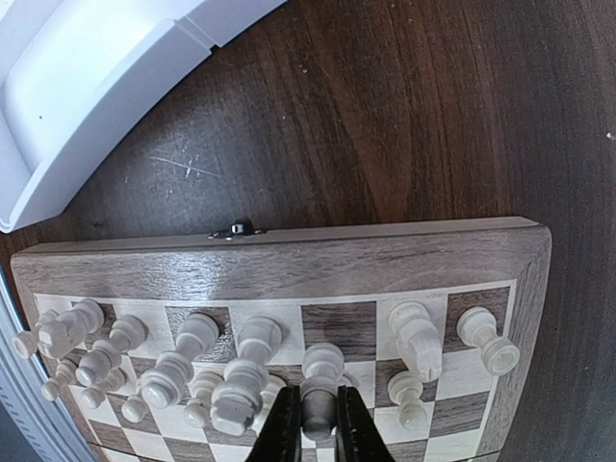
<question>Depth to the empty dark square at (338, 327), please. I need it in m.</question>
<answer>0.131 meters</answer>
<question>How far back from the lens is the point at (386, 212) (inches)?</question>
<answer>5.7 inches</answer>
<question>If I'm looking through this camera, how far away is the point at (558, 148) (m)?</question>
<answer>0.132 meters</answer>
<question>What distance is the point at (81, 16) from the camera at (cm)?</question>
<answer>12.1 centimeters</answer>
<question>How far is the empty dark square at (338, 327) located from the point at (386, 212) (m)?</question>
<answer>0.055 meters</answer>
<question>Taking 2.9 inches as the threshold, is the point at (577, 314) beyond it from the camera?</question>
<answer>yes</answer>
